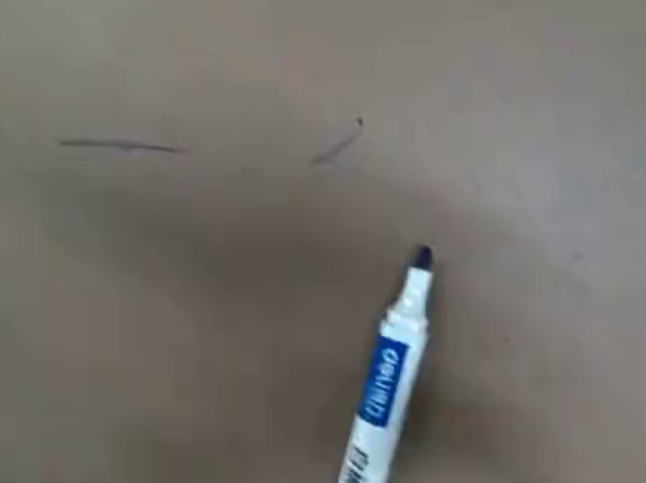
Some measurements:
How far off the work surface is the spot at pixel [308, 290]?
0 mm
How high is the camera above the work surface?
195 mm
